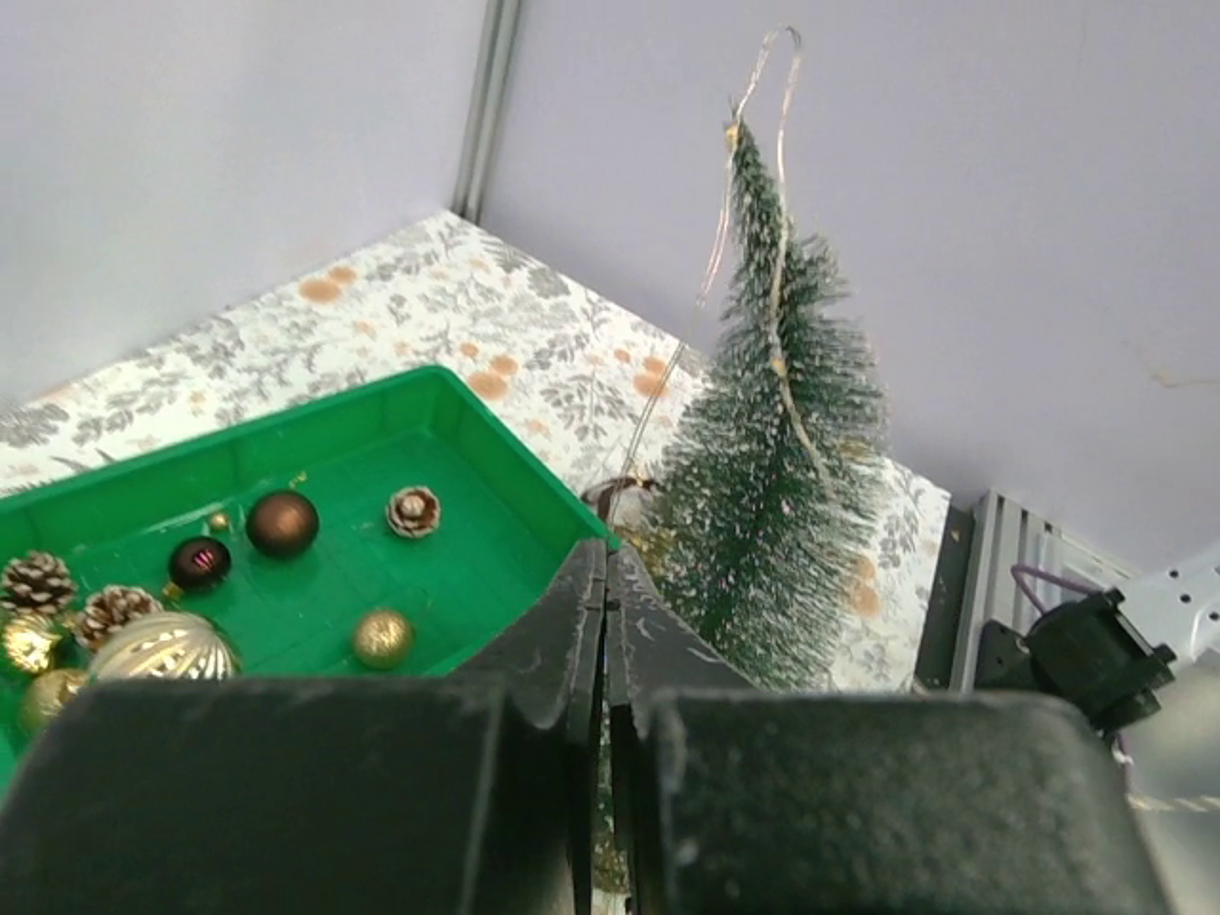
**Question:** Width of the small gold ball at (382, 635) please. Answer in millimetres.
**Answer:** I'd put it at 35 millimetres.

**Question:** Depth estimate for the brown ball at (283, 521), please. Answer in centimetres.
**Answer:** About 50.5 centimetres from the camera.

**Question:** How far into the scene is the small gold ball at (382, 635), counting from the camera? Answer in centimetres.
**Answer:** That's 47.5 centimetres.

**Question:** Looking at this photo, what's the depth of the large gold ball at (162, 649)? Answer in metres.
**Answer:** That's 0.392 metres.

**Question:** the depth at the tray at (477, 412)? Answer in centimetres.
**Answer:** Approximately 61.3 centimetres.

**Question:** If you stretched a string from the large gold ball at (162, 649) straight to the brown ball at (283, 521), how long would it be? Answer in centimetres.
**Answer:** Approximately 12.9 centimetres.

